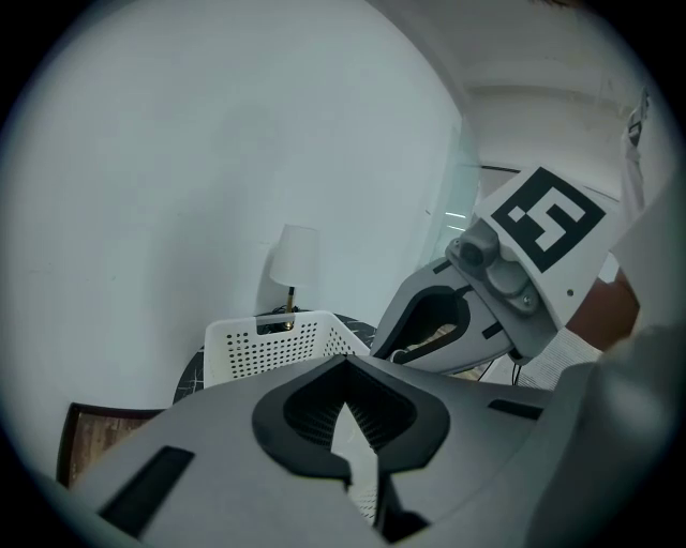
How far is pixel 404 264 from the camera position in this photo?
1073mm

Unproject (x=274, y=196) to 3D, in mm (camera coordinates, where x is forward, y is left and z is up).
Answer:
(510, 240, 279)

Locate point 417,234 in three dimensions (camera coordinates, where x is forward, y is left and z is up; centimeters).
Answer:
(104.5, -51.5, 28.2)

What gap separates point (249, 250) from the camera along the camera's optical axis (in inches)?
20.67

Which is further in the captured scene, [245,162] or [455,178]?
[455,178]

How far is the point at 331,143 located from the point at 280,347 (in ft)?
2.372

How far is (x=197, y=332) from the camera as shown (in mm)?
486

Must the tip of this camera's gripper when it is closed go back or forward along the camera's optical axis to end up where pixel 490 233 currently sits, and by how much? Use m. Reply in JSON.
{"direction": "back", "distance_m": 0.029}

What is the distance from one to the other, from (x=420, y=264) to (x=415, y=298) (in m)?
1.189

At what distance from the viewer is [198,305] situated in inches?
18.32

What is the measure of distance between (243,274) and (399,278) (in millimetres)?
941

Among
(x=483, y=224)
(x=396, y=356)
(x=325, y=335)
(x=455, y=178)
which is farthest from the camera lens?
(x=455, y=178)

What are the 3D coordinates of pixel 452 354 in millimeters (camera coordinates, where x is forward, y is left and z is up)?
(89, -73, -53)

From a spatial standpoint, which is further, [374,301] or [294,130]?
[374,301]

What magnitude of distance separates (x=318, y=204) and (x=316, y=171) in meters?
0.131

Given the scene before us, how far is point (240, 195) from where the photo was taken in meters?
0.443

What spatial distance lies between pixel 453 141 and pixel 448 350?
1.683 meters

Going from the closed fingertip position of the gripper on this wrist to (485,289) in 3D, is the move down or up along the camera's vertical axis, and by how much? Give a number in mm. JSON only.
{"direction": "up", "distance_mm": 43}

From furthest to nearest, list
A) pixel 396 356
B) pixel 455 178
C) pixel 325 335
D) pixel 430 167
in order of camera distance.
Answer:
1. pixel 455 178
2. pixel 430 167
3. pixel 325 335
4. pixel 396 356

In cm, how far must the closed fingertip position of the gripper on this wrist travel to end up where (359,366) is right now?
1.9

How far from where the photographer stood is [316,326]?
36.6 centimetres

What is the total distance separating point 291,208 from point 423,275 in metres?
0.560

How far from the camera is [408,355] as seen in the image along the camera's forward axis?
0.354ft

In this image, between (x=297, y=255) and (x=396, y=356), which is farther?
(x=297, y=255)

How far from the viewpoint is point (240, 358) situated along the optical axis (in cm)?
27.1

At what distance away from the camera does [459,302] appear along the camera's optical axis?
0.342 ft

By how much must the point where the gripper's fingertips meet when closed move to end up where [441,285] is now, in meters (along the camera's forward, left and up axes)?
(0.009, -0.071, 0.045)
